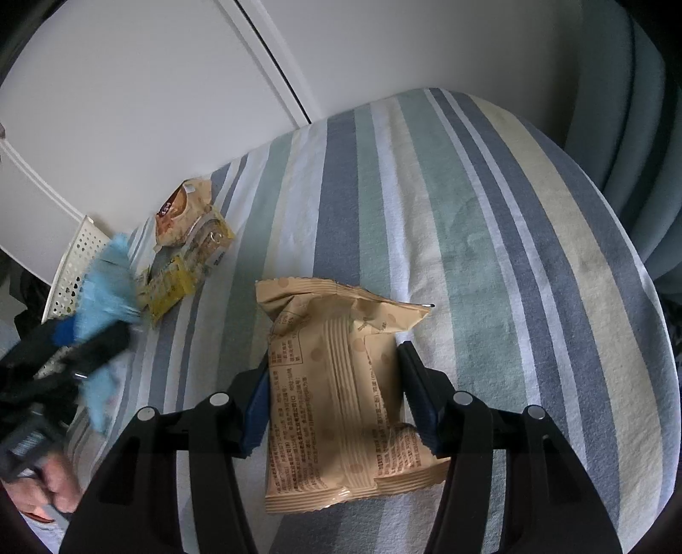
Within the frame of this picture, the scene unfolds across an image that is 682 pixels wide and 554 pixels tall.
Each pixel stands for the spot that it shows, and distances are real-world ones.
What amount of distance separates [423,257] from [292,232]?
0.312ft

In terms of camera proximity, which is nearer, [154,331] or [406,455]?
[406,455]

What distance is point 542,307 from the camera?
104 mm

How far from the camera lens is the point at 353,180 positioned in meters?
0.185

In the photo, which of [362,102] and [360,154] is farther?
[362,102]

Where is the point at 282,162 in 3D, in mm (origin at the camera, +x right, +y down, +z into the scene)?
(-58, -114, 233)

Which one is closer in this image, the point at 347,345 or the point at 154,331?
the point at 347,345

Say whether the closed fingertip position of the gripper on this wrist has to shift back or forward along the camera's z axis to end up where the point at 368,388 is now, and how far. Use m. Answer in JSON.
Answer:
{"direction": "back", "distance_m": 0.041}

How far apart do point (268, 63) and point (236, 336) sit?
0.249m

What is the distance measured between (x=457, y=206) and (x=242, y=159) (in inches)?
9.74

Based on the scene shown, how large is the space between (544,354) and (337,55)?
0.933ft

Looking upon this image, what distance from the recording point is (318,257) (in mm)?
166

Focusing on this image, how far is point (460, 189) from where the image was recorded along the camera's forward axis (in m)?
0.149

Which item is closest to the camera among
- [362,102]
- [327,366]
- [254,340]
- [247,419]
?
[247,419]

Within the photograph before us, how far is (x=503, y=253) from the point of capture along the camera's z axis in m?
0.123

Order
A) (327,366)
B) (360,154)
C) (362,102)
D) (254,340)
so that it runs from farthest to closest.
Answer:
(362,102) → (360,154) → (254,340) → (327,366)

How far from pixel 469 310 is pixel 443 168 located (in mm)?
102

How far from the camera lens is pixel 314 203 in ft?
0.623

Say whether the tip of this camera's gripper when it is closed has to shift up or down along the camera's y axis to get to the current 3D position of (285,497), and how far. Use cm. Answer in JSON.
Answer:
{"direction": "down", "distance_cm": 4.4}

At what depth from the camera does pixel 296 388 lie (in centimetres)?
8.9

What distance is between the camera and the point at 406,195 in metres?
0.163

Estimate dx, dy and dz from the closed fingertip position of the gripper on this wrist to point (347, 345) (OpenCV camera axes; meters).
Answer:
(0.001, -0.013, -0.035)

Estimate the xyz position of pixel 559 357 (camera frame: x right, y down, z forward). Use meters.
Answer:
(0.104, 0.037, 0.090)

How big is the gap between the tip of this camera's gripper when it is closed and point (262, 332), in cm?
5.8

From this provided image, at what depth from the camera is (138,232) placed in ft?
1.077

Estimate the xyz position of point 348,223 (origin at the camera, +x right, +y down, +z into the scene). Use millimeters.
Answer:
(4, -37, 170)

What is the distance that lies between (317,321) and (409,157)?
14.4cm
